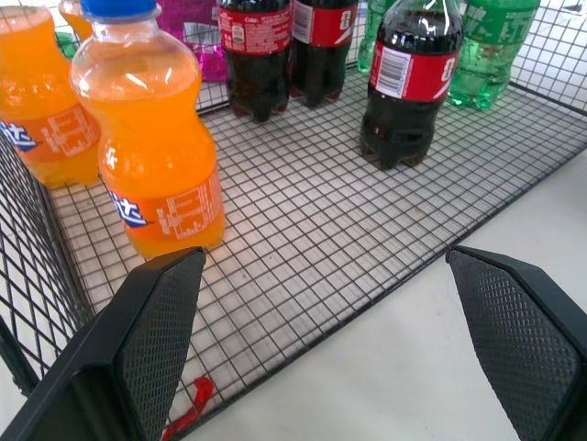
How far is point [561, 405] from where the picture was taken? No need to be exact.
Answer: 0.06 metres
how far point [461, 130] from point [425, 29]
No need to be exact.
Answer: 0.15 metres
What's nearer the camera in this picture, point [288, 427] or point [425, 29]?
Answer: point [288, 427]
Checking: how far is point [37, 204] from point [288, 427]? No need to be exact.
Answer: 0.23 metres
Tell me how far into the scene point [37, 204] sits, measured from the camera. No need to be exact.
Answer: 0.25 metres
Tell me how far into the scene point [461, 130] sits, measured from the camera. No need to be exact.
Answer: 0.36 metres
